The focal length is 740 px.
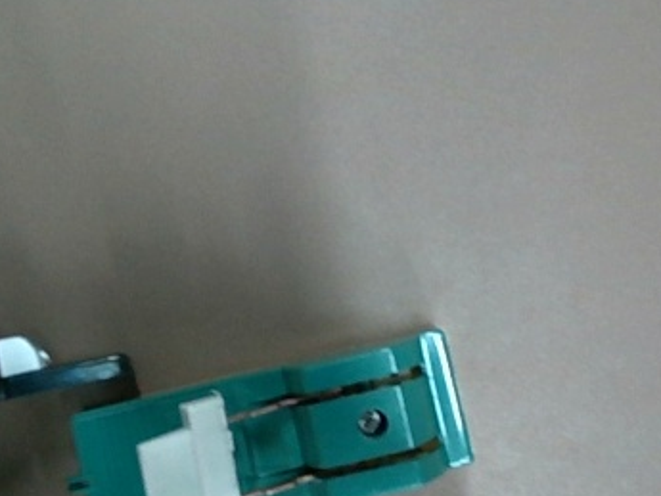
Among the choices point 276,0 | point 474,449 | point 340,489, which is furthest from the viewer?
point 276,0

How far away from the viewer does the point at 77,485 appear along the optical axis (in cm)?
22.8

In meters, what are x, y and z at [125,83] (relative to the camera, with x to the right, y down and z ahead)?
(-0.072, -0.058, 0.269)

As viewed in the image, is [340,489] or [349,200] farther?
[349,200]

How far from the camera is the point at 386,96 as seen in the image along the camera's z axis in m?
0.27

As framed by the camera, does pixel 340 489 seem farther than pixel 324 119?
No

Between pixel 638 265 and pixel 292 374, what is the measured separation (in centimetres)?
13.0

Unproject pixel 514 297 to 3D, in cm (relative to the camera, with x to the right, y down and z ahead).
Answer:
(6.5, 1.8, 25.7)

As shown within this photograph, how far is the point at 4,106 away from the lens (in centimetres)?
26.9

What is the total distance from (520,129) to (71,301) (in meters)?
0.17

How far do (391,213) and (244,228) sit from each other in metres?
0.05

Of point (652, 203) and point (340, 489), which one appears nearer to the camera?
point (340, 489)

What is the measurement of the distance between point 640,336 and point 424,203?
89 millimetres

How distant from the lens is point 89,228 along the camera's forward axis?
0.26 m

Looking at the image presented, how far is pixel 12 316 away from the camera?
0.853 feet

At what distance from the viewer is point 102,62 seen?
27.0 cm

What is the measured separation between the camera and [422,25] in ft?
0.88

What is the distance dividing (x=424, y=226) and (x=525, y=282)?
0.133 ft

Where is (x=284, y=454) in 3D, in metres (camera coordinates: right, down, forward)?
(-0.014, 0.063, 0.221)

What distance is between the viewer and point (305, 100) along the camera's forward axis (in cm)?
26.7

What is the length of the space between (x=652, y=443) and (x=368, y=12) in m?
0.18

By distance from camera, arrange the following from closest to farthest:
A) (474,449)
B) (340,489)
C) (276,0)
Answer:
(340,489)
(474,449)
(276,0)

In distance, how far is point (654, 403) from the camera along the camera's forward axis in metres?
0.25
